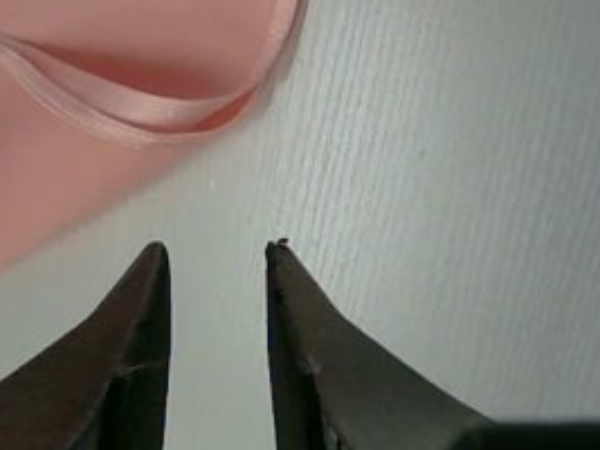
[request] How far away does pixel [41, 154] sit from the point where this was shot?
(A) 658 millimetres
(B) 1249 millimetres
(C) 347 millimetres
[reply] (C) 347 millimetres
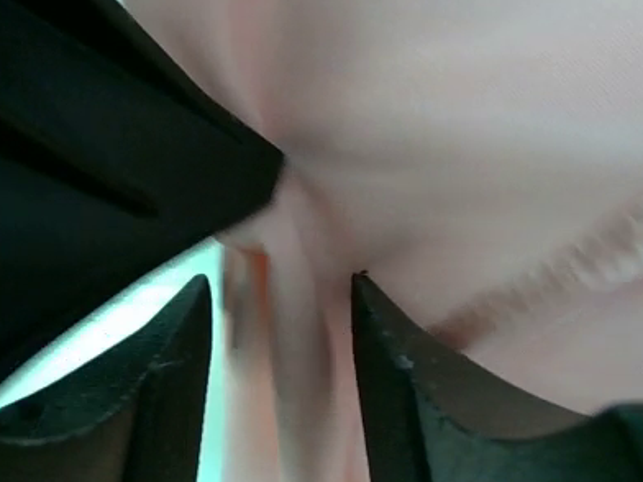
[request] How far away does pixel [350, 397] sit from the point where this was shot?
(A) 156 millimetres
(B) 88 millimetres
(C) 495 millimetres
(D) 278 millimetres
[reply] (A) 156 millimetres
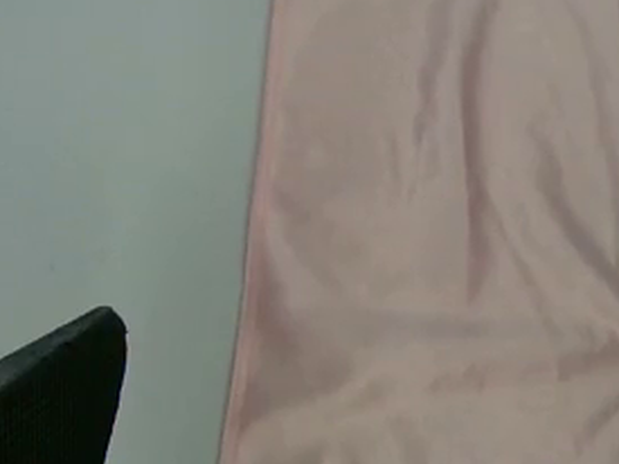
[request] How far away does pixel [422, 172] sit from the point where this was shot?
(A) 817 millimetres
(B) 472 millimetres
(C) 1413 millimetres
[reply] (B) 472 millimetres
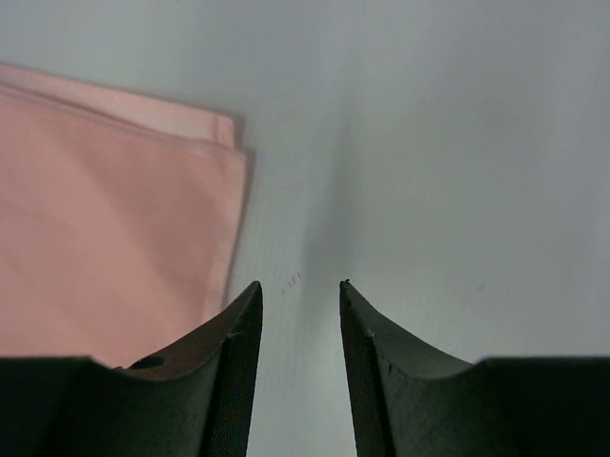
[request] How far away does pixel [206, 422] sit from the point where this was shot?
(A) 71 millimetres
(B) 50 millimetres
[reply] (A) 71 millimetres
